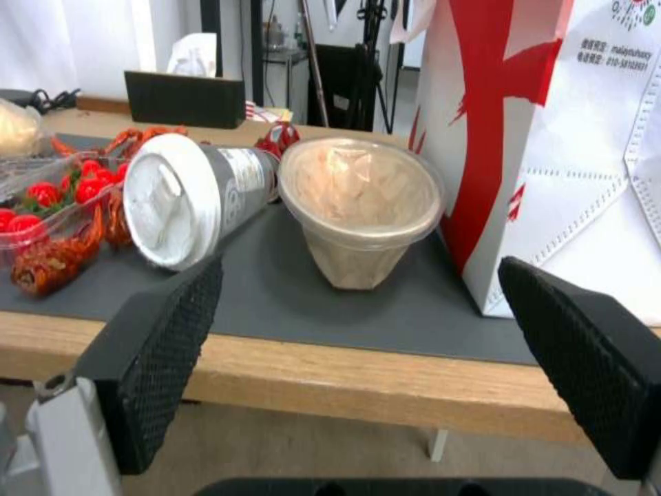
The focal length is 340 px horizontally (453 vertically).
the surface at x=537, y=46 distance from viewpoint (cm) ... 22.2
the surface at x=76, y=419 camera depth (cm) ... 6.3
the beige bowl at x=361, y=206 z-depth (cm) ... 37.6
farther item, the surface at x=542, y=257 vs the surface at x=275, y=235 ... surface at x=275, y=235
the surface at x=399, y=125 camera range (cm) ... 276.7
